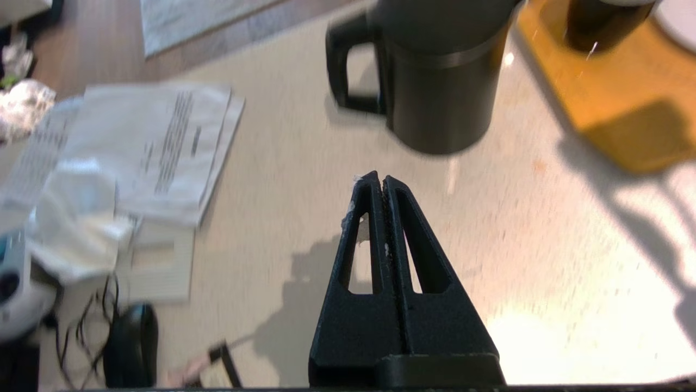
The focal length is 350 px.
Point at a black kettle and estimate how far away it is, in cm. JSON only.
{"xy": [434, 71], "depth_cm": 30.8}
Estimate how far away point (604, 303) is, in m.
0.360
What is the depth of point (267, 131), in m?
0.529
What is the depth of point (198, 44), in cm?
180.3
